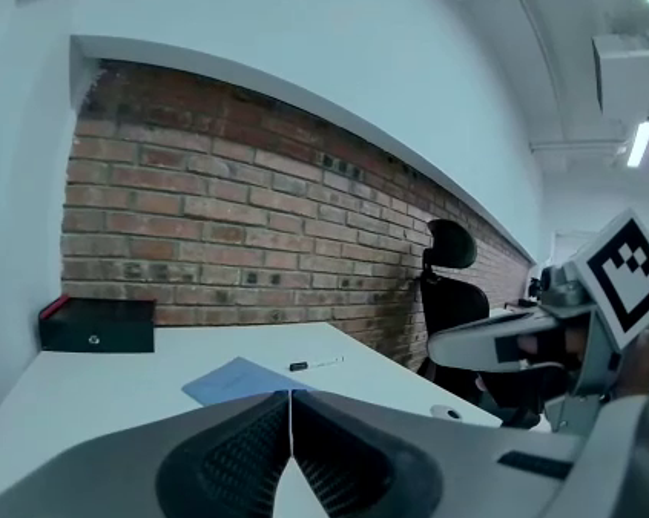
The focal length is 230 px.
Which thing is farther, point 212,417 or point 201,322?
point 201,322

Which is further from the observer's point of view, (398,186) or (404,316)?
(404,316)

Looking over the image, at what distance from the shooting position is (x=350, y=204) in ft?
2.80

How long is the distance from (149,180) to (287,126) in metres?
0.43

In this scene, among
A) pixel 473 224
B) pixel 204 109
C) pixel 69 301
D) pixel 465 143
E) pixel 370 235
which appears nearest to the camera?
pixel 69 301

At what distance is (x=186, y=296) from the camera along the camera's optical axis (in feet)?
1.76

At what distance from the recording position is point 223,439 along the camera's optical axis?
55 millimetres

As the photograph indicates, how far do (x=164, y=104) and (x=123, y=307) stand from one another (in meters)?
0.52

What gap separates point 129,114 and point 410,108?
2.971 feet

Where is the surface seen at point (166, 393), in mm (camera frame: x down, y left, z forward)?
(214, 246, 280)

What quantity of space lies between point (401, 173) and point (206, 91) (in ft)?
2.72

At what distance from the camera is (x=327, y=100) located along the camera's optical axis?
1.897 feet

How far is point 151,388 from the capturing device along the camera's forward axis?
276 millimetres

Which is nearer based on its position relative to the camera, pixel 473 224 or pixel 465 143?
pixel 465 143

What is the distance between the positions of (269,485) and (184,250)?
0.58m

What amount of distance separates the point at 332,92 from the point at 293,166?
0.24 metres

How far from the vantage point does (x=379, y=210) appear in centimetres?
95.0

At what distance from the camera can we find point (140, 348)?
0.36m

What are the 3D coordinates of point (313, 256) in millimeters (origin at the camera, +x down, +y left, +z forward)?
(-8, 35, 774)

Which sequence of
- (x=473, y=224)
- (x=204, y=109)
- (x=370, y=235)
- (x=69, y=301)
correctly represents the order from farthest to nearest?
(x=473, y=224) → (x=370, y=235) → (x=204, y=109) → (x=69, y=301)

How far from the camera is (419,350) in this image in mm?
1309

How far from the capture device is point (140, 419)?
0.21 metres

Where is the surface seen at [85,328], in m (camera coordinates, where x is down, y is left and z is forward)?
(0.127, 0.448, 0.288)
